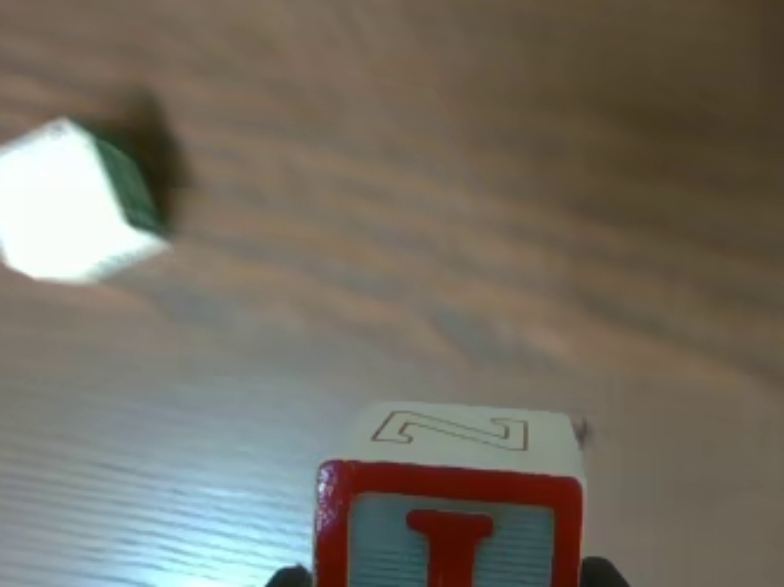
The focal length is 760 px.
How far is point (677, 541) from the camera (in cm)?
21.4
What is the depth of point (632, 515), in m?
0.214
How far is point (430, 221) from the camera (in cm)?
21.3
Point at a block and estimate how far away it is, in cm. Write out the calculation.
Position in the image: (449, 484)
Endpoints: (315, 550), (577, 570)
Size in pixels = sqrt((577 - 315)^2 + (570 - 550)^2) = 263 px
True size ≈ 2.8 cm
Distance = focal length * true size / size in pixels = 760 * 2.8 / 263 = 8.1 cm
